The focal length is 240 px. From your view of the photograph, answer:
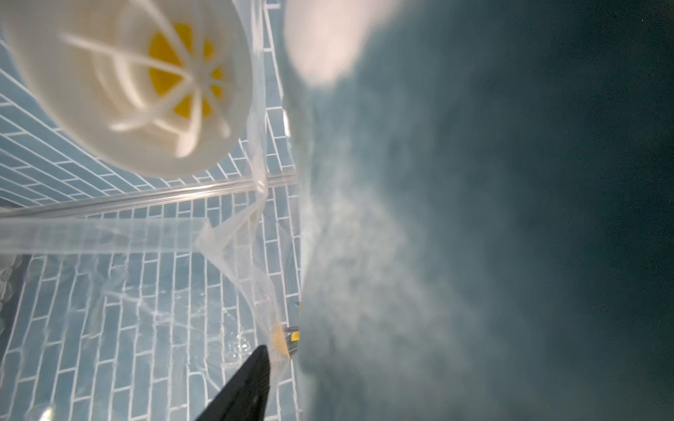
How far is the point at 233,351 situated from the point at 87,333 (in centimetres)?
35.2

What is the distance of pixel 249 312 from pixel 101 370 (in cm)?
34.1

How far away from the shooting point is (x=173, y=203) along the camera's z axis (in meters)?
0.693

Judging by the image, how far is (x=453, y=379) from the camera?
2.28 inches

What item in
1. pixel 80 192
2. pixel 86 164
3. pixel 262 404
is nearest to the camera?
pixel 262 404

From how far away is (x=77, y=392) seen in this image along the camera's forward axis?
0.532 metres

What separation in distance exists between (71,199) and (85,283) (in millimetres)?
222

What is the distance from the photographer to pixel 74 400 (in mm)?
526

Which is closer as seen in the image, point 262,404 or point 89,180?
point 262,404

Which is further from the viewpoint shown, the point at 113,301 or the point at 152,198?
the point at 152,198

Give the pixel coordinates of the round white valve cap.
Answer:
(127, 84)

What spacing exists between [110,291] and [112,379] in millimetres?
194

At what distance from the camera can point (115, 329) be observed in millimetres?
578

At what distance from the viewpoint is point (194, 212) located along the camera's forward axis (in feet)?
2.263

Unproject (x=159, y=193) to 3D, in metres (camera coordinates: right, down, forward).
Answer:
(-0.519, -0.062, 0.684)

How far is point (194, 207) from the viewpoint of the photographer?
69.4 cm

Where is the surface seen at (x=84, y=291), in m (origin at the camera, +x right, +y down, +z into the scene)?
(-0.650, 0.177, 0.601)

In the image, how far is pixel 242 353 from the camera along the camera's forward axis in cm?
57.9
